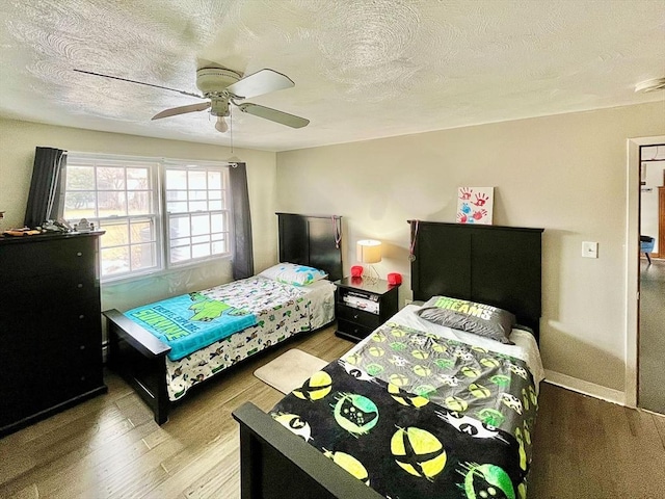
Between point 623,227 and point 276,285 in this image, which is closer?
point 623,227

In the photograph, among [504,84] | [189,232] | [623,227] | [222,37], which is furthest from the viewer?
[189,232]

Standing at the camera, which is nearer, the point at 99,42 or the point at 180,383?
the point at 99,42

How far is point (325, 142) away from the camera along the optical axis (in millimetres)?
4043

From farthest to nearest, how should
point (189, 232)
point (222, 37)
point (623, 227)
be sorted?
point (189, 232), point (623, 227), point (222, 37)

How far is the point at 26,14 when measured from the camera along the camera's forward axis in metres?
1.11

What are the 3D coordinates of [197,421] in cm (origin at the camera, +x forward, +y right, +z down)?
(242, -103, 131)

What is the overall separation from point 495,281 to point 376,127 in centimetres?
184

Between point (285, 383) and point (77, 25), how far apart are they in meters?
2.71

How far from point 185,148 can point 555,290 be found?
4142 mm

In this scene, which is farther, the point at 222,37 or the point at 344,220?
the point at 344,220

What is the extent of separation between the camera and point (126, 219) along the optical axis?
342 centimetres

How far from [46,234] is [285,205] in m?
2.82

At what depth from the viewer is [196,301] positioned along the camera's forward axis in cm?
344

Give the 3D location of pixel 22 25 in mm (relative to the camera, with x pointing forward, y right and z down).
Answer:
(1185, -1159, -837)

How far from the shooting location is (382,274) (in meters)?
3.87

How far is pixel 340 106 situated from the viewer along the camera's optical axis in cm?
232

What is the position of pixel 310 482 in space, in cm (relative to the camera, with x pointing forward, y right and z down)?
(124, -9, 91)

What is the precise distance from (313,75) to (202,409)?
2562 mm

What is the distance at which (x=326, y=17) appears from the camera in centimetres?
113

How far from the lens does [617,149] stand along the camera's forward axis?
239cm

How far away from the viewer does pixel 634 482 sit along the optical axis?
1861mm

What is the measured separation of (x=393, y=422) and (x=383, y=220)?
2493 millimetres
